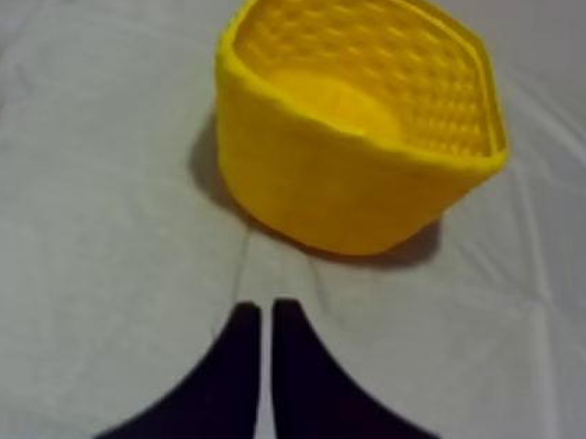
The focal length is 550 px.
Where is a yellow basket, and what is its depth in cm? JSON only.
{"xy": [334, 188], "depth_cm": 29.1}
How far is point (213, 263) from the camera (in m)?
0.316
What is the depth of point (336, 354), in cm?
29.7
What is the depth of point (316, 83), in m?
0.465
